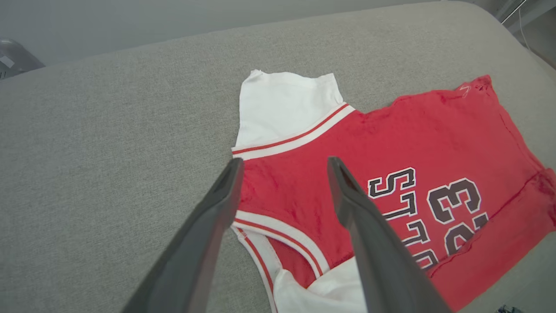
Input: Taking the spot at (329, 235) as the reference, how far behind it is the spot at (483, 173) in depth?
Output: It's 5.4 cm deeper.
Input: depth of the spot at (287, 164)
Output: The depth is 24.5 cm.
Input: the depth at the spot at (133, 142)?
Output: Somewhere near 23.8 cm.
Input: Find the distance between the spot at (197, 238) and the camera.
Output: Roughly 6.5 cm from the viewpoint.
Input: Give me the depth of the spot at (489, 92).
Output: Looks like 33.1 cm.
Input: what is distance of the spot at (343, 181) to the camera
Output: The depth is 8.7 cm.
